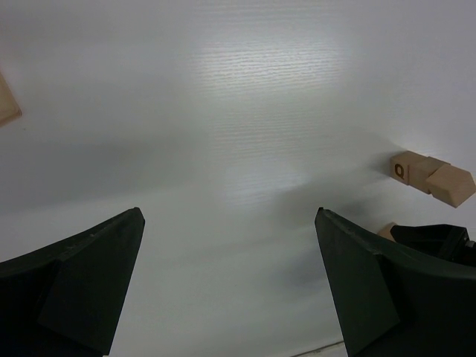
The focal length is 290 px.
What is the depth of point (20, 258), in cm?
8.7
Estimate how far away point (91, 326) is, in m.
0.10
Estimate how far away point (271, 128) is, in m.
0.31
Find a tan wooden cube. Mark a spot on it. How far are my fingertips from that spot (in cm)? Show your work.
Where the fingertips would meet: pixel (227, 215), depth ≈ 14.9 cm
Tan wooden cube: pixel (424, 169), depth ≈ 32.7 cm
Ahead = object depth − fingertip depth = 32.7 − 14.9 = 17.8 cm
Right of the fingertips ≈ 21.4 cm
Down from the fingertips ≈ -3.0 cm
Distance = √(ahead² + right² + down²) = √(17.8² + 21.4² + (-3.0)²) = 28.0 cm
